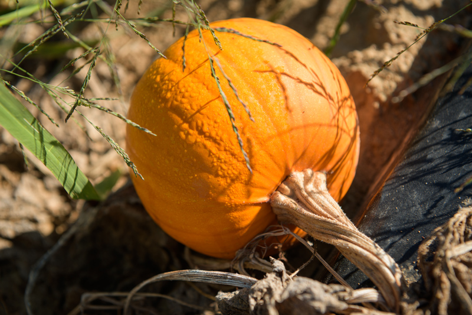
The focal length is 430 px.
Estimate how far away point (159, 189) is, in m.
0.298
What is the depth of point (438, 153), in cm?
31.1
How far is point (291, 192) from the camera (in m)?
0.299
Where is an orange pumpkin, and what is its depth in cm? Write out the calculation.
Location: (211, 144)
Opposite edges: (146, 208), (326, 57)
Apparent span = sqrt((326 - 146)^2 + (208 - 57)^2) = 235 px
Real span: about 15.8 cm
Depth = focal length * real span / apparent span = 430 * 15.8 / 235 = 28.9 cm
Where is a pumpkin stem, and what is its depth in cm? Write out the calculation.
Location: (336, 229)
Opposite edges: (284, 182), (400, 291)
Apparent span = sqrt((400 - 284)^2 + (291 - 182)^2) = 159 px
Real span: about 10.6 cm
Depth = focal length * real span / apparent span = 430 * 10.6 / 159 = 28.7 cm
